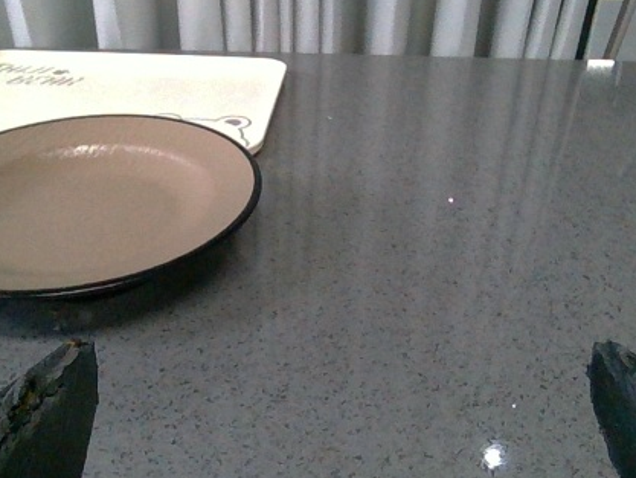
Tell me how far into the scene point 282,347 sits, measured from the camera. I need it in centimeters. Point 282,347 has a depth from the camera of 31.8 cm.
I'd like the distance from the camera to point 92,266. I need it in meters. Relative to the camera, point 92,266 sits at a depth of 0.339 m.
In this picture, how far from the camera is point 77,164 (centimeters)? The distance between the lens and point 77,164 is 43.1 cm.
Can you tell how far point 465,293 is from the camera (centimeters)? The camera sees point 465,293 at a depth of 36.4 cm.
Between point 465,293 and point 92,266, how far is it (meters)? The actual distance between point 92,266 and point 465,293 is close to 0.217 m.
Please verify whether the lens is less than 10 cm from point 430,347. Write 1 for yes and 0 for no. 0
